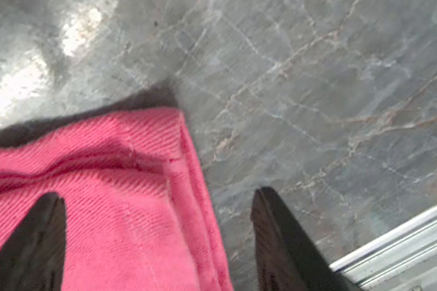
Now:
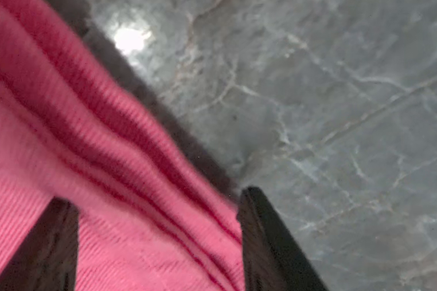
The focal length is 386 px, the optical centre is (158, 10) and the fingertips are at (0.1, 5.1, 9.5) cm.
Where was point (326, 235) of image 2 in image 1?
[289, 82]
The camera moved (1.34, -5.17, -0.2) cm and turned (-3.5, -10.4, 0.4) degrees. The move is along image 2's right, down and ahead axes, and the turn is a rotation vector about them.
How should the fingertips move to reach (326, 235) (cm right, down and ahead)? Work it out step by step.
Match in image 1: (289, 82)
Lens distortion: small
Corrected for the turn = (289, 82) rotated by (3.5, 10.4, -0.4) degrees = (372, 62)
Disparity in y = 62 - 235 = -173 px
Pixels from centre = 62 - 10 = 52 px
Depth = (focal length * move down - pixels from centre * move ahead) / disparity = (386 * (-5.17) - 52 * (-0.2)) / (-173) = (-1995.62 - (-10.4)) / (-173) = -1985.22 / (-173) = 11.5 cm
Right of the camera ~ 5.0 cm
Down from the camera ~ 6.3 cm
Offset = (right, down, depth) - fingertips = (5.0, 6.3, 11.5) - (0.1, 5.1, 9.5) = (4.9, 1.2, 2.0) cm
Between the fingers? no
